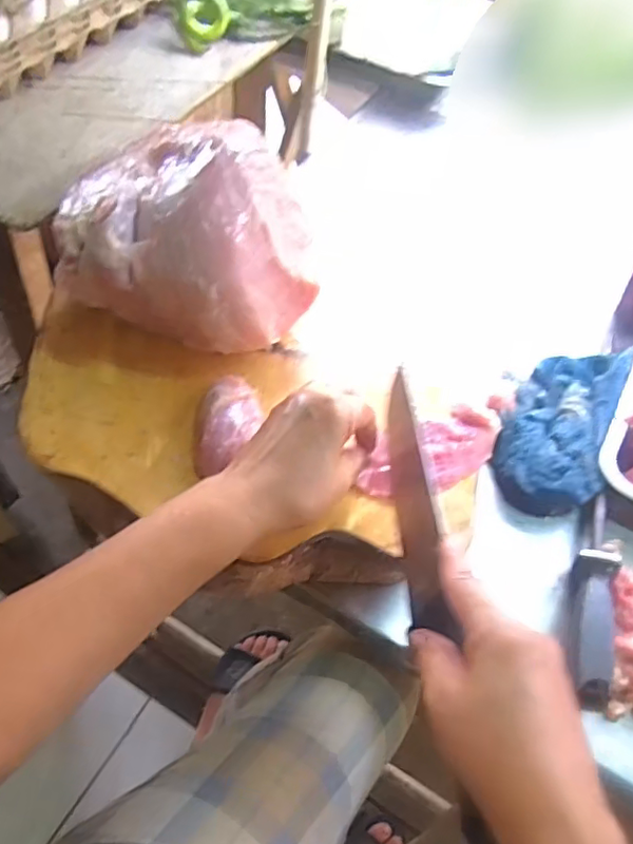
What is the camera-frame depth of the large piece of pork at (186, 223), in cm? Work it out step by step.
Edge pixels: (54, 240), (316, 240)
Physical size across the view ~ 21.0 cm
Size in the image = 316 - 54 = 262 px
Focal length ~ 610 px
Depth = focal length * physical size / size in the image = 610 * 21.0 / 262 = 48.9 cm
